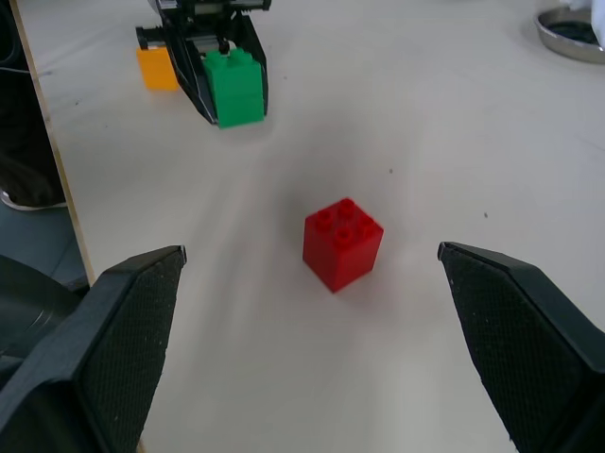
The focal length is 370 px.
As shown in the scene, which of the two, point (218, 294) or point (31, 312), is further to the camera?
point (31, 312)

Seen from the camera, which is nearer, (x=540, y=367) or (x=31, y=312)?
(x=540, y=367)

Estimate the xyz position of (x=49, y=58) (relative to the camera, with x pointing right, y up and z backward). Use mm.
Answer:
(-269, 182, -404)

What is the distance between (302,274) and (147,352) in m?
0.148

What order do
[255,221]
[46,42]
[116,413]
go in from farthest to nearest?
[46,42]
[255,221]
[116,413]

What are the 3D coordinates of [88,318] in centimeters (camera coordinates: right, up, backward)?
(-3.5, -1.6, -6.3)

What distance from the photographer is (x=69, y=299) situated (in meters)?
0.512

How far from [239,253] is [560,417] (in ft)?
0.613

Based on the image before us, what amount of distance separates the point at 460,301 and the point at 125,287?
78 mm

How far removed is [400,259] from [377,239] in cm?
4.0

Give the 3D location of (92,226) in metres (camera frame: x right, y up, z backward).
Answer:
(-0.134, -0.001, -0.244)

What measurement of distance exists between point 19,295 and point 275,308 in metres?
0.391

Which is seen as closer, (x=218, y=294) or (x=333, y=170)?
(x=218, y=294)

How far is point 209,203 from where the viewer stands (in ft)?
0.845

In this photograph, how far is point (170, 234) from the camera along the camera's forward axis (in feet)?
0.785

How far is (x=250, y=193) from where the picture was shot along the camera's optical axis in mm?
264

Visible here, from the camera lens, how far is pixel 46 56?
40.9 cm

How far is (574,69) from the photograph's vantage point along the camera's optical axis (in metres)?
0.399

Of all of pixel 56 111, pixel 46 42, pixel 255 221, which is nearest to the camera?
pixel 255 221

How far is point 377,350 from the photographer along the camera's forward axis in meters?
0.188

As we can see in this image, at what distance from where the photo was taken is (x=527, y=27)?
47.7 cm

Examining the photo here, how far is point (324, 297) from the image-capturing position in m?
0.210

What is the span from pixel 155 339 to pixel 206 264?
145 millimetres
